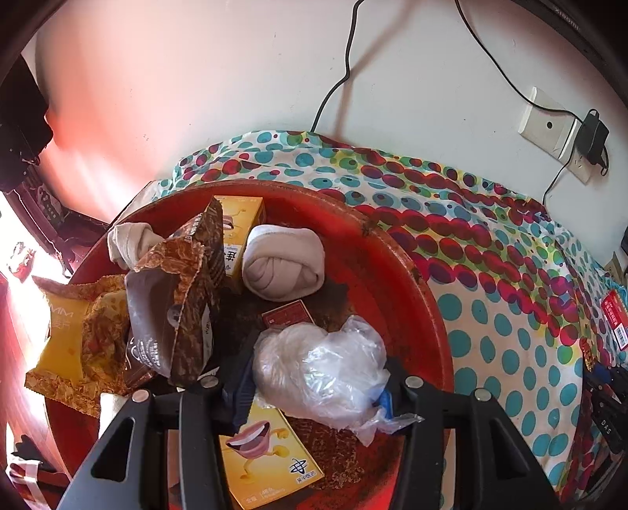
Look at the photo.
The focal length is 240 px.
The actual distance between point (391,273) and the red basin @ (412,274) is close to 0.8 in.
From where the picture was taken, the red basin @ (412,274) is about 6.0 in away.
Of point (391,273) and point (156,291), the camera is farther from point (391,273).
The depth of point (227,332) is 6.6 in.
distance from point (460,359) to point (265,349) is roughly 6.1 in
